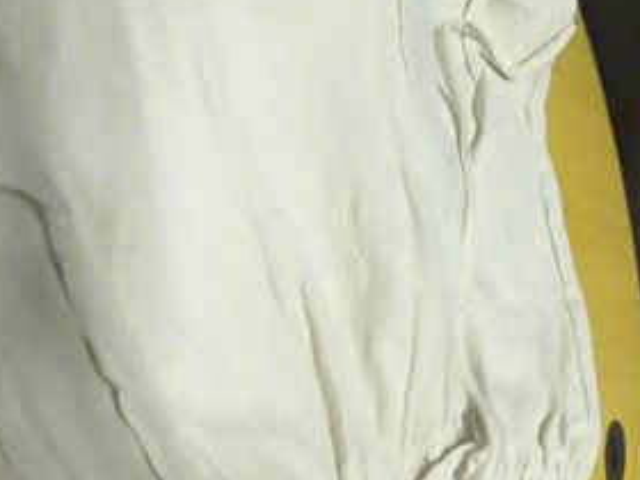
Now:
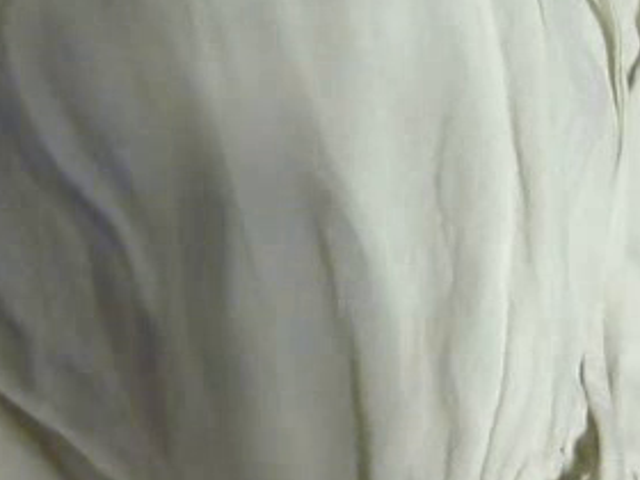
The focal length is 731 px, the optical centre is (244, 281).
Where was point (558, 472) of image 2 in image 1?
[455, 435]
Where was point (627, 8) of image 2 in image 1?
[466, 97]
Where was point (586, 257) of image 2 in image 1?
[452, 278]
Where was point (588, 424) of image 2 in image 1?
[469, 402]
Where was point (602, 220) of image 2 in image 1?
[459, 253]
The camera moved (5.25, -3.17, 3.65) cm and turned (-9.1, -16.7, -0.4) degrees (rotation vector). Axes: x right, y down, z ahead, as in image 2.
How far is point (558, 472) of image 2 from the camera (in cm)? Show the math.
Same point in image 1: (455, 435)
Lens distortion: too large to triangulate
Estimated depth ≈ 17.5 cm
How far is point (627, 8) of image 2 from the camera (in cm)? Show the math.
Same point in image 1: (466, 97)
Lens distortion: too large to triangulate
Estimated depth ≈ 22.4 cm
